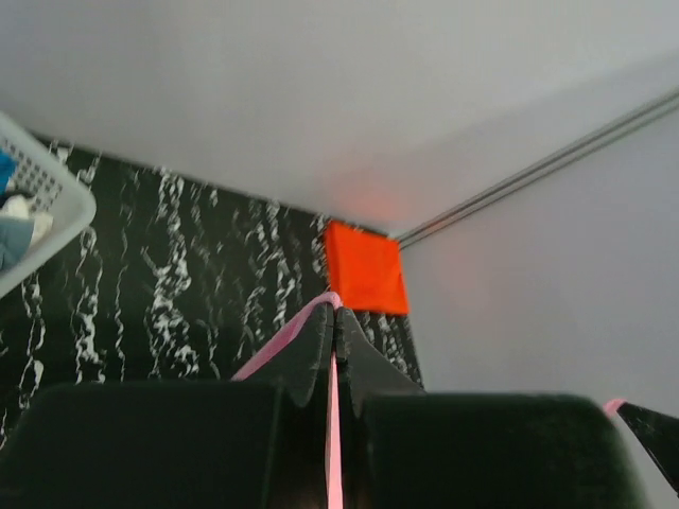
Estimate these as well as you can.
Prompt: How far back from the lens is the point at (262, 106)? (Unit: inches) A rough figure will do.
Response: 24 inches

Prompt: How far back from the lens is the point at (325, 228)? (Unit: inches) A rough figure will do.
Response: 37 inches

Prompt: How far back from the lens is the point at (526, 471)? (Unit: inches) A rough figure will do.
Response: 1 inch

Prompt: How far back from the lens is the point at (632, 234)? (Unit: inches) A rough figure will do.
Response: 31 inches

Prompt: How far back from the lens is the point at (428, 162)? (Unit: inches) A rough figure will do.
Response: 33 inches

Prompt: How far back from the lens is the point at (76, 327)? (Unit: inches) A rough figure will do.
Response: 21 inches

